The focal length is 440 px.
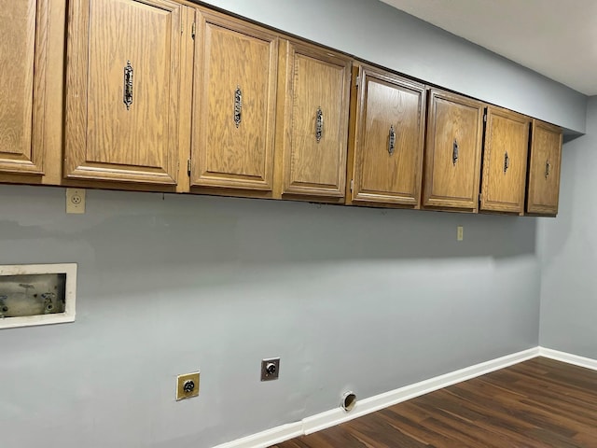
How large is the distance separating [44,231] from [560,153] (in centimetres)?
365

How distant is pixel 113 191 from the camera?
180 centimetres

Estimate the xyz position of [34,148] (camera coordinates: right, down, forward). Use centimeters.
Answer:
(-83, -24, 141)

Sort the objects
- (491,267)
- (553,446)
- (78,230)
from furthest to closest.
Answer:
(491,267) > (553,446) > (78,230)

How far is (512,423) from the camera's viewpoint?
106 inches

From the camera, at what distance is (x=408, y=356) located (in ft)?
9.76

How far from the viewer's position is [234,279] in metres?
2.16

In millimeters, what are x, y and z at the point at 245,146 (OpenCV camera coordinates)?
(-221, -326, 1860)

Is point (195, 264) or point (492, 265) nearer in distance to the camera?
point (195, 264)

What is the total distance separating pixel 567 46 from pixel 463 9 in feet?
3.08

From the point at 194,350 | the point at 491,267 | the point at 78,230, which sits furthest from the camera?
the point at 491,267

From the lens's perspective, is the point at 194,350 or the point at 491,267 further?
the point at 491,267

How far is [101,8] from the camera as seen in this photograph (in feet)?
4.93

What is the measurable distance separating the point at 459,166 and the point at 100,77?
211 centimetres

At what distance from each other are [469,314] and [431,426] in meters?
1.07

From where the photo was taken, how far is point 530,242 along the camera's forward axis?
399cm

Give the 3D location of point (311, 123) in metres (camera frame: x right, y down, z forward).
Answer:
(0.06, -0.47, 2.07)

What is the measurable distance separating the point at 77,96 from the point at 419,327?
2470 mm

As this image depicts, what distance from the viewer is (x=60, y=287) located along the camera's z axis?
5.62 ft

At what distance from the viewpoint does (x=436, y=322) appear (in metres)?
3.14

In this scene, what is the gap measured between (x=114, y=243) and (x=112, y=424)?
29.5 inches

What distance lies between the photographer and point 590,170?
12.7 feet

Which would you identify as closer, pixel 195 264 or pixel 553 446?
pixel 195 264
